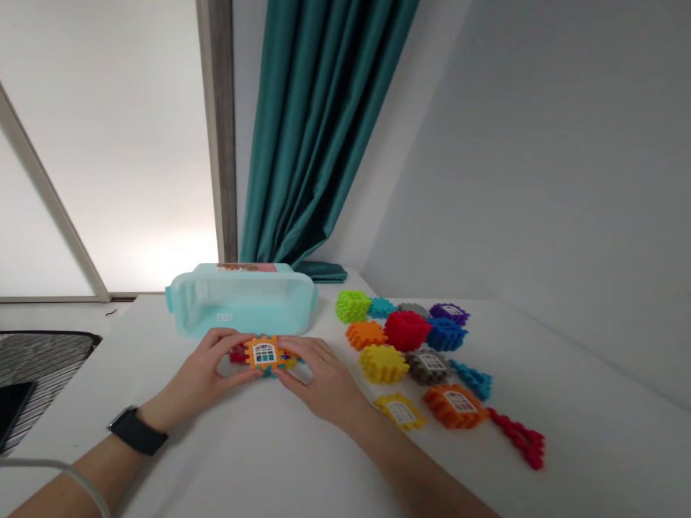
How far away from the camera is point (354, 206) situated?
4.084ft

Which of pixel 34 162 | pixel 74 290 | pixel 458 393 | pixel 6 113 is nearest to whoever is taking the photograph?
pixel 458 393

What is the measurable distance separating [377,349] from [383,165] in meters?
0.997

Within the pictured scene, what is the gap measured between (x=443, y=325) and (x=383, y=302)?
0.381 feet

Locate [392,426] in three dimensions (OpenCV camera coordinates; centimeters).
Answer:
(4.8, 25.3, 31.3)

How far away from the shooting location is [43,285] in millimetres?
994

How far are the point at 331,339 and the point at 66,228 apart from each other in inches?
52.82

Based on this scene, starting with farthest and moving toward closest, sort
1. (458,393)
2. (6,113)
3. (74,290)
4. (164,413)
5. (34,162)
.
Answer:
(74,290) → (34,162) → (6,113) → (458,393) → (164,413)

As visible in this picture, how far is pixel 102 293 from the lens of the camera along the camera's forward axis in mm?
1086

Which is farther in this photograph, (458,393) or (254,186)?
(254,186)

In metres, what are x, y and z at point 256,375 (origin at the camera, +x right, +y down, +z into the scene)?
(-0.112, 0.206, 0.303)

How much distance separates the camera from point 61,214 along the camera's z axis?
2.403ft

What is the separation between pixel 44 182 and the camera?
63.5cm

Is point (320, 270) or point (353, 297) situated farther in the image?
point (320, 270)

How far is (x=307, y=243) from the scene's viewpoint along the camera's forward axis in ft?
3.522

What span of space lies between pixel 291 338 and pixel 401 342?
0.235 meters

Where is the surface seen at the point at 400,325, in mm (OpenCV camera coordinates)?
(86, 154, 481)

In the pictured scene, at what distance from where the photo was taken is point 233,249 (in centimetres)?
107.6

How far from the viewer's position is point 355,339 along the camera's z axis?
47.1cm

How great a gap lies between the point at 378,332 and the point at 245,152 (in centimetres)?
89.2

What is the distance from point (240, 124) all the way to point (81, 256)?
116.9cm

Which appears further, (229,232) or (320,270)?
(320,270)

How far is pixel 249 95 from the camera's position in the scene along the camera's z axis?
0.744 m
